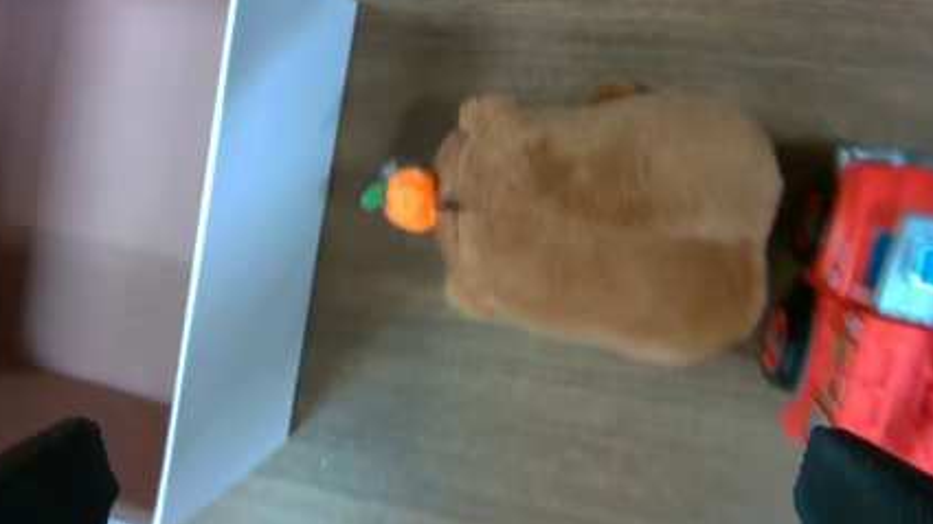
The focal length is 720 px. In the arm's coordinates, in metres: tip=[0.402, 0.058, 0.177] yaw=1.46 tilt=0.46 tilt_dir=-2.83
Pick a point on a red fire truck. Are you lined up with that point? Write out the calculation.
Red fire truck: at (914, 316)
Where the gripper would land: (533, 312)
Error right in the image ≈ 0.102 m
Error up in the image ≈ 0.003 m
Image right, in the arm's axes = (cos(yaw), sin(yaw)) = (cos(1.46), sin(1.46)) = (0.111, 0.994)
Image up, in the arm's axes = (-sin(yaw), cos(yaw)) = (-0.994, 0.111)
Move = error right * image right + error up * image up = 0.102 * (0.111, 0.994) + 0.003 * (-0.994, 0.111) = (0.008, 0.102) m
Goal = tip + move = (0.402, 0.058) + (0.008, 0.102) = (0.410, 0.160) m
Distance to move = sqrt(0.008^2 + 0.102^2) = 0.102 m
Lined up (within 0.02 m)? 0.102 >= 0.02, so no
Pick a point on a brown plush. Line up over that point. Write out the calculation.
Brown plush: at (613, 196)
Where the gripper would land: (533, 312)
Error right in the image ≈ 0.023 m
Error up in the image ≈ 0.035 m
Image right, in the arm's axes = (cos(yaw), sin(yaw)) = (cos(1.46), sin(1.46)) = (0.111, 0.994)
Image up, in the arm's axes = (-sin(yaw), cos(yaw)) = (-0.994, 0.111)
Move = error right * image right + error up * image up = 0.023 * (0.111, 0.994) + 0.035 * (-0.994, 0.111) = (-0.032, 0.027) m
Goal = tip + move = (0.402, 0.058) + (-0.032, 0.027) = (0.370, 0.085) m
Distance to move = sqrt((-0.032)^2 + 0.027^2) = 0.042 m
Lined up already (within 0.02 m)? 0.042 >= 0.02, so no
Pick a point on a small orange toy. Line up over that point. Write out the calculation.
Small orange toy: at (402, 191)
Where the gripper would land: (533, 312)
Error right in the image ≈ -0.046 m
Error up in the image ≈ 0.036 m
Image right, in the arm's axes = (cos(yaw), sin(yaw)) = (cos(1.46), sin(1.46)) = (0.111, 0.994)
Image up, in the arm's axes = (-sin(yaw), cos(yaw)) = (-0.994, 0.111)
Move = error right * image right + error up * image up = -0.046 * (0.111, 0.994) + 0.036 * (-0.994, 0.111) = (-0.041, -0.042) m
Goal = tip + move = (0.402, 0.058) + (-0.041, -0.042) = (0.361, 0.016) m
Distance to move = sqrt((-0.041)^2 + (-0.042)^2) = 0.059 m
Lined up already (within 0.02 m)? 0.059 >= 0.02, so no
